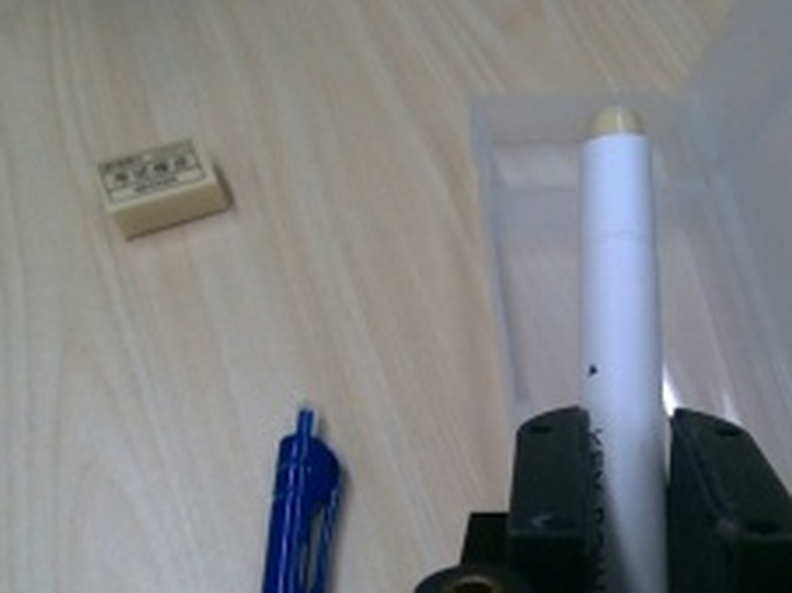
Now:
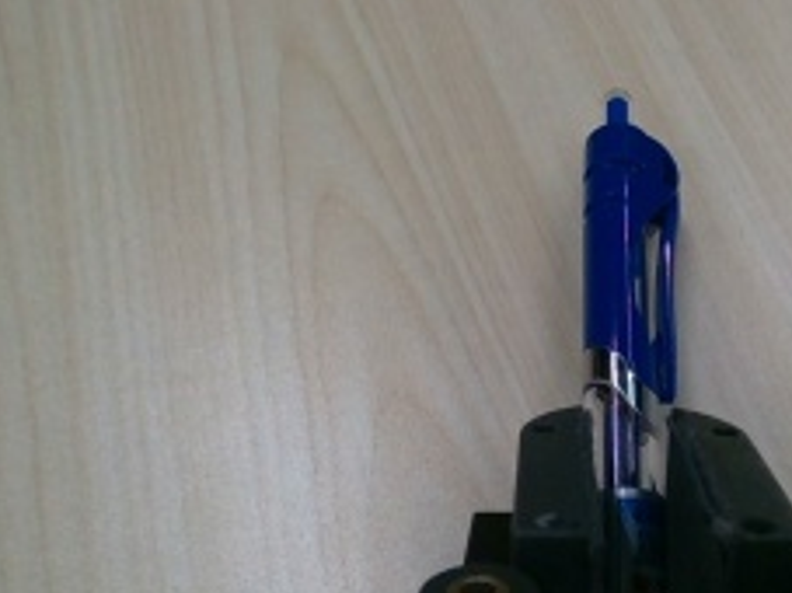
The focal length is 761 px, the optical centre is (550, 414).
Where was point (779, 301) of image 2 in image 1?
[412, 534]
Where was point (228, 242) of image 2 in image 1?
[8, 504]
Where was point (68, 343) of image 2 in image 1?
out of view
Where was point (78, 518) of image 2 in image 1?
out of view
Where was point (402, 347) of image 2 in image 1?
[134, 583]
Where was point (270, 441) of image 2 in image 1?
out of view
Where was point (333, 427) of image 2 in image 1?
out of view
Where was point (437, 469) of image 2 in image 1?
out of view
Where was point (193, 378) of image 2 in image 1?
out of view
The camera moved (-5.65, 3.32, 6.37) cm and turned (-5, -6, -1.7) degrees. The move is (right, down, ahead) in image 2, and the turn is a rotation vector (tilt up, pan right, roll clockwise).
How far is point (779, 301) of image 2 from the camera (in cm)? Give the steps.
Same point in image 1: (412, 534)
Lens distortion: small
Without the rotation = (412, 534) rotated by (5, 6, 1.7) degrees = (492, 463)
Parallax in x = 492 - 779 = -287 px
Pixels from centre = 492 - 550 = -58 px
Depth = (focal length * move right - pixels from centre * move ahead) / parallax = (761 * (-5.65) - (-58) * 6.37) / (-287) = (-4299.65 - (-369.46)) / (-287) = -3930.19 / (-287) = 13.7 cm
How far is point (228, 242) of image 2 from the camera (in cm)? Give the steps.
Same point in image 1: (8, 504)
Lens distortion: small
Without the rotation = (8, 504) rotated by (5, 6, 1.7) degrees = (121, 420)
Parallax in y = 420 - 242 = 178 px
Pixels from centre = 420 - 414 = 6 px
Depth = (focal length * move down - pixels from centre * move ahead) / parallax = (761 * 3.32 - 6 * 6.37) / 178 = (2526.52 - 38.22) / 178 = 2488.3 / 178 = 14.0 cm
